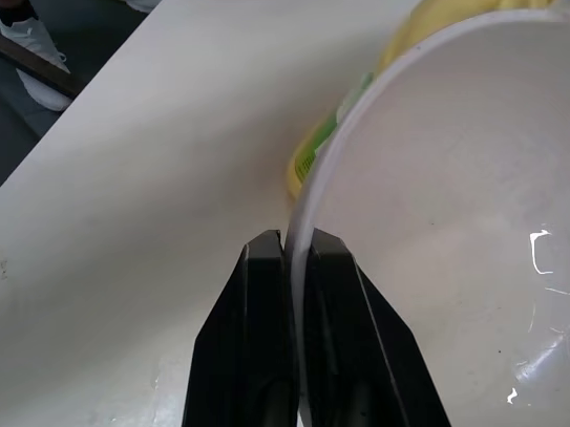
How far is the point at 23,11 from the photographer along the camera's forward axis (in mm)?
927

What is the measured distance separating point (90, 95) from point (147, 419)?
201 mm

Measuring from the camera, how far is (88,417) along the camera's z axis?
226 mm

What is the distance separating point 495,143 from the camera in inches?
5.24

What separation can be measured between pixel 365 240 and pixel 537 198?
0.066 meters

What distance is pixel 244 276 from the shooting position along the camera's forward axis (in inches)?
2.89

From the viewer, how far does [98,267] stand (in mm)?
246

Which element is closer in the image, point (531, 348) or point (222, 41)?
point (531, 348)

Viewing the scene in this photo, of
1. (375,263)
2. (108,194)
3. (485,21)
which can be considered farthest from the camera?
(108,194)

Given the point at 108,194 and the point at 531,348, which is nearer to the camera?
the point at 531,348

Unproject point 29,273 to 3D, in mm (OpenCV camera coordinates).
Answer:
(-148, 35, 234)

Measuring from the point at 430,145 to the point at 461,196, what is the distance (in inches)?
0.94

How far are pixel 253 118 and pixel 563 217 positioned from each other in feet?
0.697

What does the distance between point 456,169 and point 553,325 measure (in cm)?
6.7

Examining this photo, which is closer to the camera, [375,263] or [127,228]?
[375,263]

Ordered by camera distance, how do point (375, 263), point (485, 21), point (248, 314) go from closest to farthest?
1. point (248, 314)
2. point (485, 21)
3. point (375, 263)

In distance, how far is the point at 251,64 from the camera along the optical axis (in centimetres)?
31.4

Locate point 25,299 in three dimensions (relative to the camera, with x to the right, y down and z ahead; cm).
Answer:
(-14.8, 4.9, 23.1)

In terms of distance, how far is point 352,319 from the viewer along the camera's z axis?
0.219ft

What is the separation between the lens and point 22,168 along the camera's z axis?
0.239 m

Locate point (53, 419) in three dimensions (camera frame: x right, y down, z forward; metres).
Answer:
(-0.127, 0.113, 0.222)

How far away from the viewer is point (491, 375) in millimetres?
141

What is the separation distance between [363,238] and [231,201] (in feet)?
0.561
